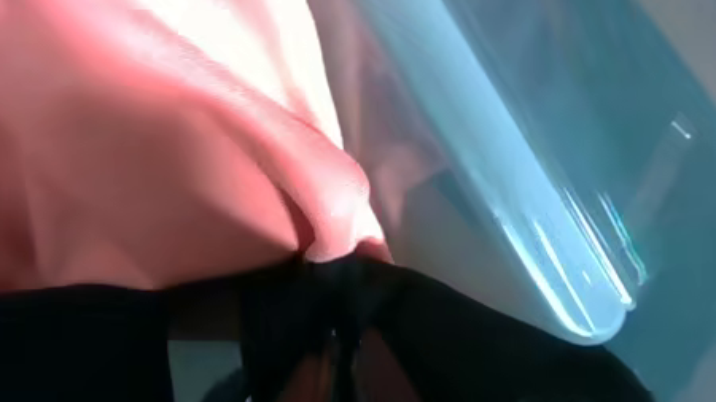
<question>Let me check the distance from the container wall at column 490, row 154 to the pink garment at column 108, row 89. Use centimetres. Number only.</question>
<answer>14.7</answer>
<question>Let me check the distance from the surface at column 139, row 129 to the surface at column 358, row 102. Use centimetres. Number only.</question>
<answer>9.5</answer>
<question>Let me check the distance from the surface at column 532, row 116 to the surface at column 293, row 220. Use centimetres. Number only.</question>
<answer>15.0</answer>
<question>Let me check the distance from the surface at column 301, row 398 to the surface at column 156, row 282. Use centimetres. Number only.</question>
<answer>5.1</answer>
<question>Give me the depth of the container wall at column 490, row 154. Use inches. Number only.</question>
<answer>8.1</answer>
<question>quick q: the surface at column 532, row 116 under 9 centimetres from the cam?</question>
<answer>no</answer>
